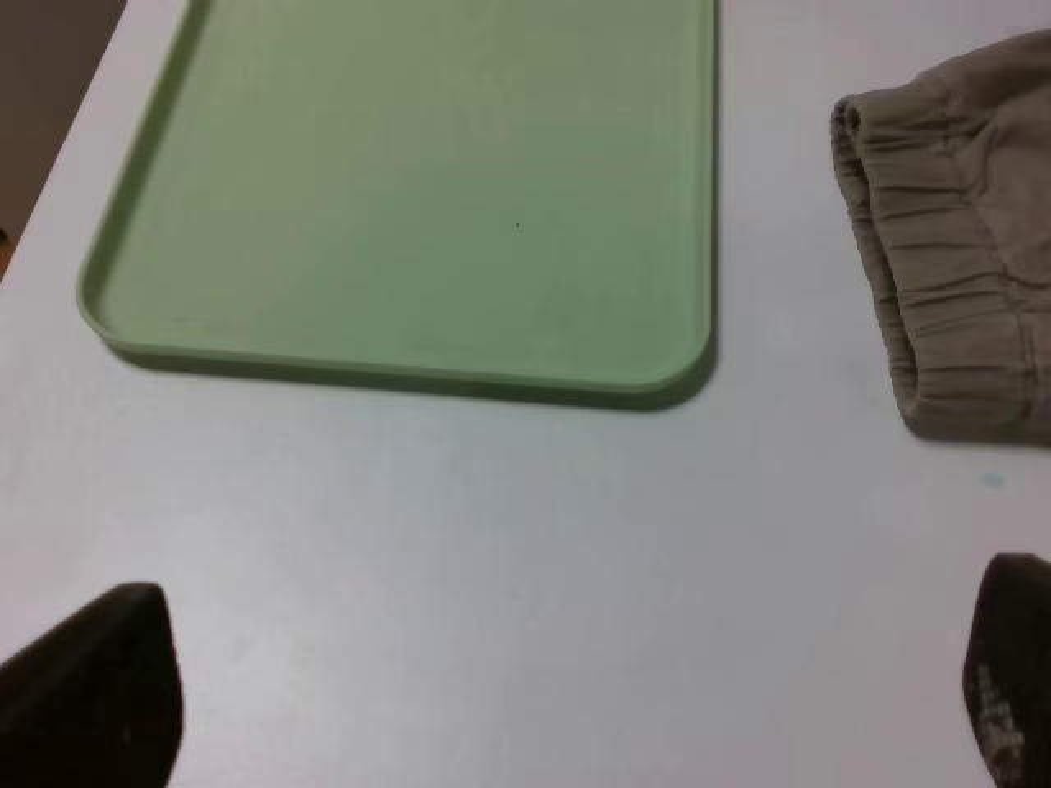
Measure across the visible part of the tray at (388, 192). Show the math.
True size: about 26.4 cm
Opposite edges: (112, 199), (711, 199)
Size in the image = 711 - 112 = 599 px
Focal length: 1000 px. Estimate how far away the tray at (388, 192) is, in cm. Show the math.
Depth = focal length * true size / size in the image = 1000 * 26.4 / 599 = 44.1 cm
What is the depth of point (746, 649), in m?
0.343
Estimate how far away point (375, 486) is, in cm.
37.6
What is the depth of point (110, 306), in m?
0.419
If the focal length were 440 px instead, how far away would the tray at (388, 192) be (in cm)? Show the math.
Depth = focal length * true size / size in the image = 440 * 26.4 / 599 = 19.4 cm
